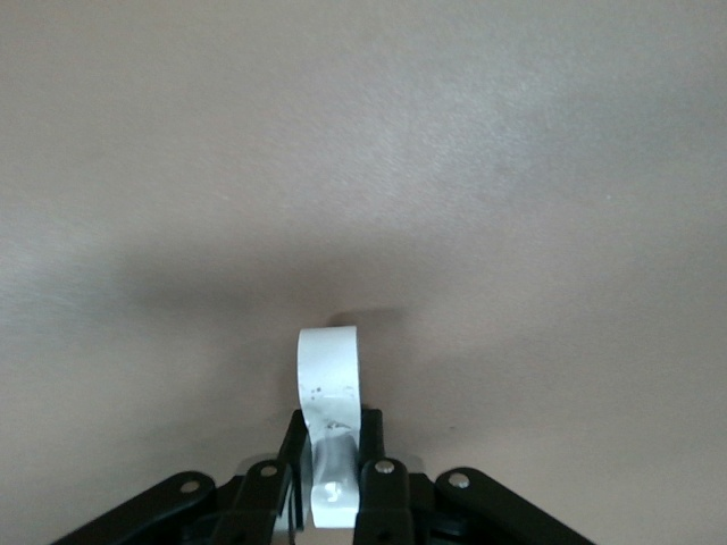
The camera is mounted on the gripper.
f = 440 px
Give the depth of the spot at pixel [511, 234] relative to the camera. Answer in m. The camera is 0.16 m from the spot at pixel [511, 234].
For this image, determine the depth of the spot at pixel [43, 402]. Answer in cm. 16 cm.
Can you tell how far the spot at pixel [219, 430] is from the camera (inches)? It's roughly 6 in from the lens.
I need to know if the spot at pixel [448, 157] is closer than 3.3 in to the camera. No
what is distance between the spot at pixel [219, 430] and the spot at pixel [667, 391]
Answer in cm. I'd say 17 cm.
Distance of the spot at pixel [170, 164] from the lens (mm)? The depth is 149 mm.
